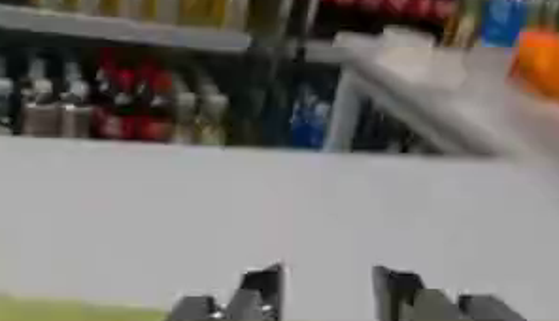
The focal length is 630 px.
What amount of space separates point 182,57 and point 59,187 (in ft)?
3.480

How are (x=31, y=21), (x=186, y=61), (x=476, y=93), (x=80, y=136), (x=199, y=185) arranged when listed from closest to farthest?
(x=199, y=185)
(x=476, y=93)
(x=31, y=21)
(x=80, y=136)
(x=186, y=61)

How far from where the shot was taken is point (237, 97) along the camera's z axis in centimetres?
138.2

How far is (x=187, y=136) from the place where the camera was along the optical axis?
134.9 centimetres

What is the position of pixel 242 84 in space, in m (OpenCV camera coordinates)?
(-0.080, -0.168, 1.361)

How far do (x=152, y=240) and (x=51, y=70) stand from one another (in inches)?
38.46

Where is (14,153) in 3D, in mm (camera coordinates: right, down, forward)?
(-198, -5, 469)

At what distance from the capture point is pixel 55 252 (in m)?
0.376

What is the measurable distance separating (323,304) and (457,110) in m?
0.591

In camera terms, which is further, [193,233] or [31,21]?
[31,21]

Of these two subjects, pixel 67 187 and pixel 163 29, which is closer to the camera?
pixel 67 187

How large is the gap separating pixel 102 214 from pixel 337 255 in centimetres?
16.3

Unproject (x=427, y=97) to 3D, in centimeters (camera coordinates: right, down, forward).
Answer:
(22.7, -9.7, 94.6)

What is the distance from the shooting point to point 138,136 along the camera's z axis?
129.8 cm

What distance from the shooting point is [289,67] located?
1.278 meters

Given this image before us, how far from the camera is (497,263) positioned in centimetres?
48.5

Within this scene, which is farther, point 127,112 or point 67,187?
point 127,112

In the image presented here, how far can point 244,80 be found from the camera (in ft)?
4.440

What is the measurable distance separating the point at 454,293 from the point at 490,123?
0.497 m

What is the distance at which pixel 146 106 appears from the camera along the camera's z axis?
1278mm

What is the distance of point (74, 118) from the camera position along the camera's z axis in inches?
48.49

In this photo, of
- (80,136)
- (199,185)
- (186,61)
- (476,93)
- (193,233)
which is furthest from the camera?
(186,61)

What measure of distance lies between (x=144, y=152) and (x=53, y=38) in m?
0.963
